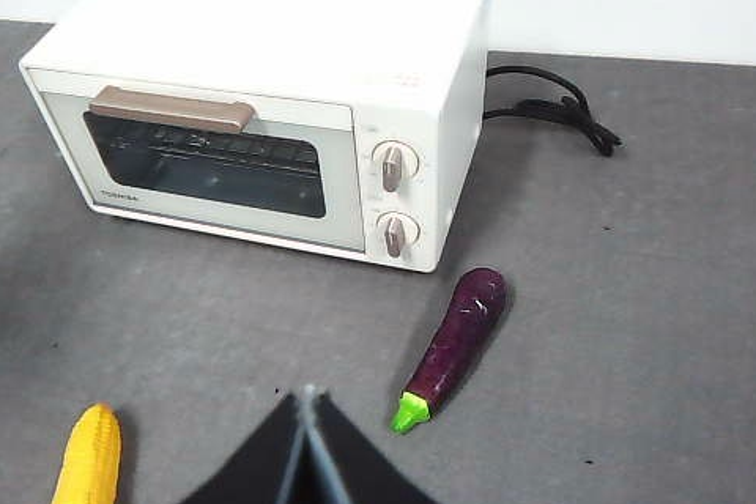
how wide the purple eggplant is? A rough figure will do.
approx. 4 cm
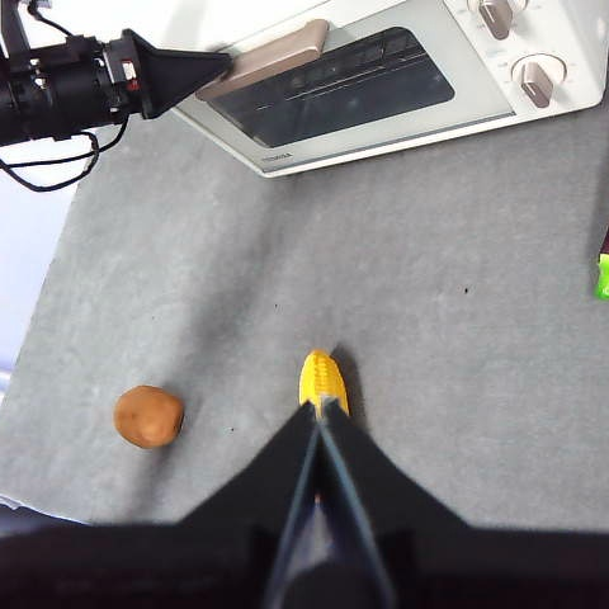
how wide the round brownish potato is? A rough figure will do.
approx. 7 cm
